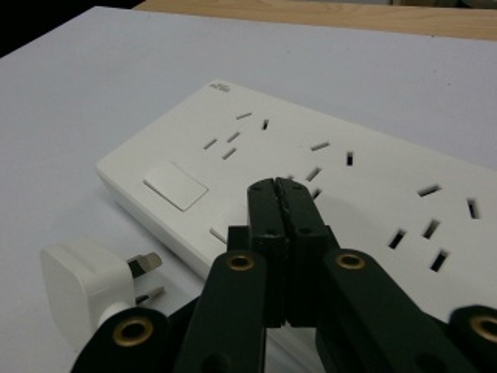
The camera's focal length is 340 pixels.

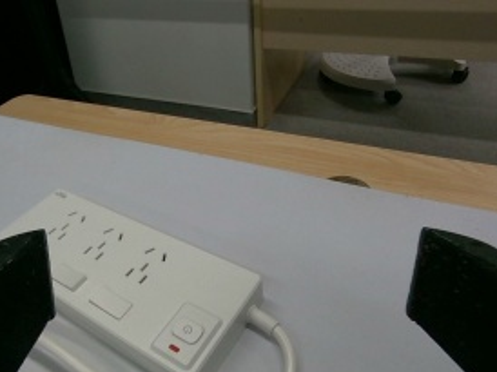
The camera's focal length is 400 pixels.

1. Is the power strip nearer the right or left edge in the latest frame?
Left
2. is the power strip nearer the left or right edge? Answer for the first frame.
Right
